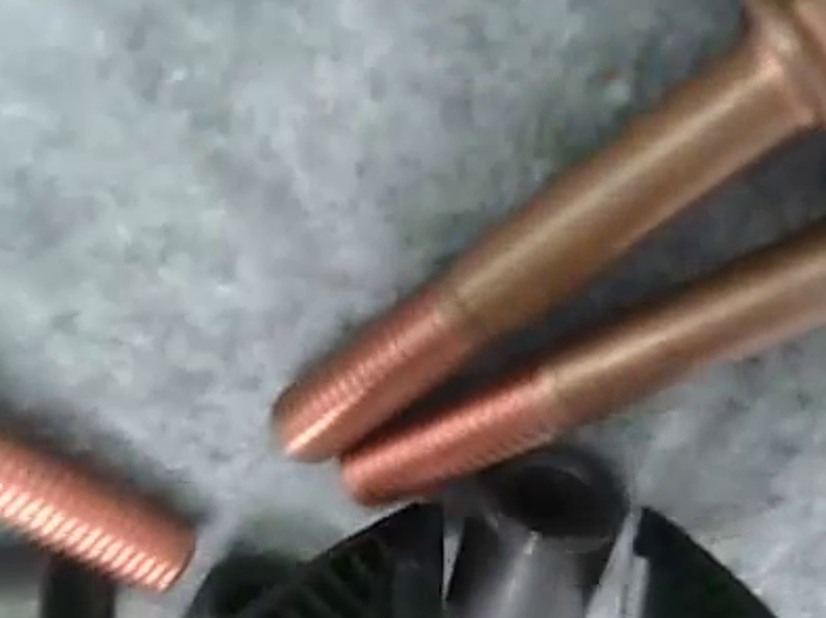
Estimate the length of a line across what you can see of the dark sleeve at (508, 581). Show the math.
True size ≈ 1.7 cm
Edge pixels: (452, 567), (591, 602)
Size in the image = sqrt((591 - 452)^2 + (602 - 567)^2) = 143 px
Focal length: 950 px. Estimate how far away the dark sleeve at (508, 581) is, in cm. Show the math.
Distance from the camera = focal length * true size / size in the image = 950 * 1.7 / 143 = 11.3 cm
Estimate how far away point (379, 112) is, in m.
0.09
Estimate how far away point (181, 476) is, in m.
0.12
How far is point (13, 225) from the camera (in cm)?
9.9
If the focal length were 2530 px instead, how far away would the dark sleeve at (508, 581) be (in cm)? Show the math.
Distance from the camera = focal length * true size / size in the image = 2530 * 1.7 / 143 = 30.1 cm
